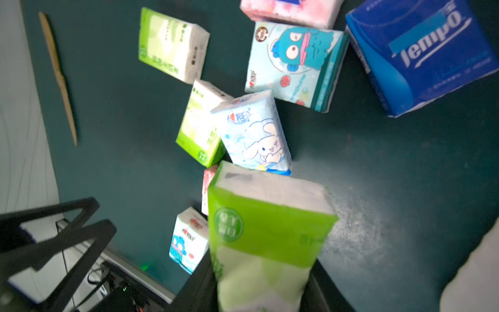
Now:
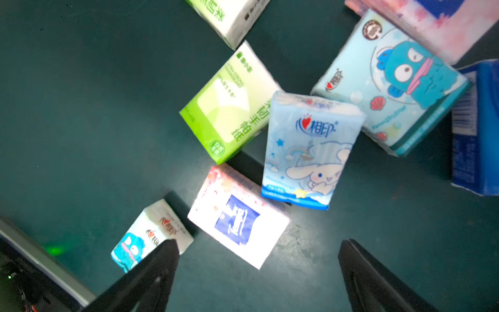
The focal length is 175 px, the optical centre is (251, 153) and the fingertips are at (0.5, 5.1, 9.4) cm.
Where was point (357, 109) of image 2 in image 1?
[267, 92]
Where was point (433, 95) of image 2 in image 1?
[320, 57]
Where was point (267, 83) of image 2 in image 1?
[215, 100]
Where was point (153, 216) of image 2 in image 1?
[184, 219]
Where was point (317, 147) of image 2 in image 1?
[249, 130]
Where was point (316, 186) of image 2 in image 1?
[267, 158]
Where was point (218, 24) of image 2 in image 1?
[177, 76]
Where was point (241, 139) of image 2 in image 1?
[213, 144]
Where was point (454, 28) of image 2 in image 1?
[312, 4]
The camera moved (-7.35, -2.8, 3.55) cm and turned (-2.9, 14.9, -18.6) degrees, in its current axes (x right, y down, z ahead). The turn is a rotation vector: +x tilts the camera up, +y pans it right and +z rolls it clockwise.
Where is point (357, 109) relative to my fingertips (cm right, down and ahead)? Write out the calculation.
In image 1: (267, 92)
Lens distortion: small
With the camera's turn undone = (267, 92) rotated by (2.9, -14.9, 18.6) degrees = (242, 83)
Parallax in x = 242 - 357 = -115 px
Pixels from centre = 242 - 251 = -9 px
Depth = (focal length * move right - pixels from centre * move ahead) / parallax = (175 * (-7.35) - (-9) * 3.55) / (-115) = (-1286.25 - (-31.95)) / (-115) = -1254.3 / (-115) = 10.9 cm
Right of the camera ~ 6.5 cm
Down from the camera ~ -2.6 cm
From the fingertips = (right, down, depth) - fingertips = (6.5, -2.6, 10.9) - (0.5, 5.1, 9.4) = (6.0, -7.7, 1.5) cm
Between the fingers? no
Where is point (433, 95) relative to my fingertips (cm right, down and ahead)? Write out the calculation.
In image 1: (320, 57)
Lens distortion: small
With the camera's turn undone = (320, 57) rotated by (2.9, -14.9, 18.6) degrees = (299, 73)
Parallax in x = 299 - 433 = -134 px
Pixels from centre = 299 - 251 = 48 px
Depth = (focal length * move right - pixels from centre * move ahead) / parallax = (175 * (-7.35) - 48 * 3.55) / (-134) = (-1286.25 - 170.4) / (-134) = -1456.65 / (-134) = 10.9 cm
Right of the camera ~ 11.4 cm
Down from the camera ~ -3.4 cm
From the fingertips = (right, down, depth) - fingertips = (11.4, -3.4, 10.9) - (0.5, 5.1, 9.4) = (10.9, -8.5, 1.5) cm
Between the fingers? no
